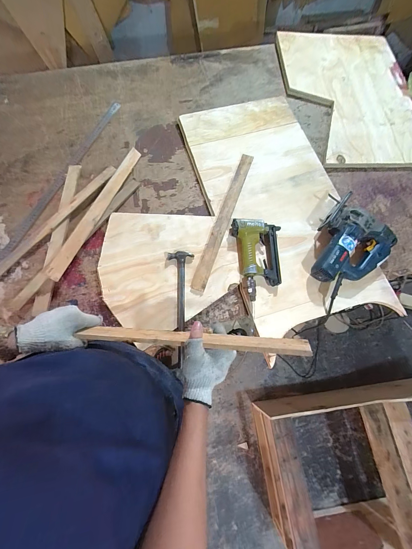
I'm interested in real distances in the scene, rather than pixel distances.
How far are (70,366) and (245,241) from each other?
499mm

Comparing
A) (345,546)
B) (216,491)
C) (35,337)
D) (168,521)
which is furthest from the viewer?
(216,491)

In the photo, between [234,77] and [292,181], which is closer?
[292,181]

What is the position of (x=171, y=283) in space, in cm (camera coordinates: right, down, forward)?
(-9.5, 2.6, 66.0)

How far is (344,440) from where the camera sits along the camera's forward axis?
3.965 feet

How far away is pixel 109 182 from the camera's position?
0.75m

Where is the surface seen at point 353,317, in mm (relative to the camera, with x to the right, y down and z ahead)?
(868, 252, 1394)

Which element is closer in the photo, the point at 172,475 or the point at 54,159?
the point at 172,475

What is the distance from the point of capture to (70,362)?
37.0cm

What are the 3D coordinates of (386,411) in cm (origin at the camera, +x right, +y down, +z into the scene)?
(72.8, 55.2, 95.8)

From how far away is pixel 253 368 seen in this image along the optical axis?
131.6 centimetres

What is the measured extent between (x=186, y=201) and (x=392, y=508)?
131.7 cm

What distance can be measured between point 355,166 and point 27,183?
1.09 metres

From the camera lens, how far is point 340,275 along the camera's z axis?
0.64 metres

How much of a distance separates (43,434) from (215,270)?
511 millimetres

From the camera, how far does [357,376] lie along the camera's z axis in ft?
4.26

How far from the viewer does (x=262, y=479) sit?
1147mm

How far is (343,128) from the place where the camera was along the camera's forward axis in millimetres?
810

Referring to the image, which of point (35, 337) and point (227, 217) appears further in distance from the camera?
point (227, 217)

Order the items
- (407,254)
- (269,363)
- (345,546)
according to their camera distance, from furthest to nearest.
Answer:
(345,546) → (407,254) → (269,363)

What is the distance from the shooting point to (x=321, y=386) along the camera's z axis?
1270 mm

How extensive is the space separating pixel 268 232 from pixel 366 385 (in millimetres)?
1158

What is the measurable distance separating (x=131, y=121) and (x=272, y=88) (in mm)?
547
